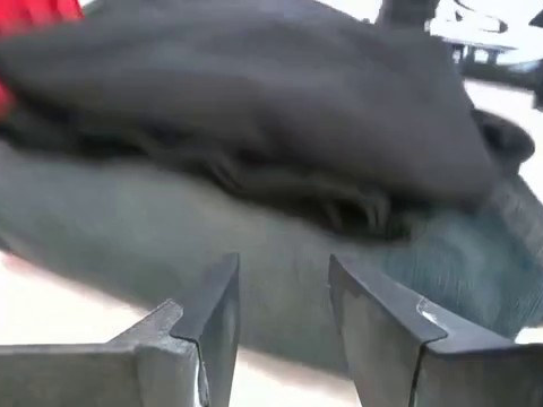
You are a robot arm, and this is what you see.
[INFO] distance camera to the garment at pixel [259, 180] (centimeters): 16.2
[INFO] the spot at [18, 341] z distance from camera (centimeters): 18.5
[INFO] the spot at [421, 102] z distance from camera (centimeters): 18.0
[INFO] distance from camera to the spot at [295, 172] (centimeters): 16.3
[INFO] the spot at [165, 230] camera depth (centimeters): 15.8
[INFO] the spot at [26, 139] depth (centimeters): 17.6
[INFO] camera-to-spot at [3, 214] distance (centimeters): 16.7
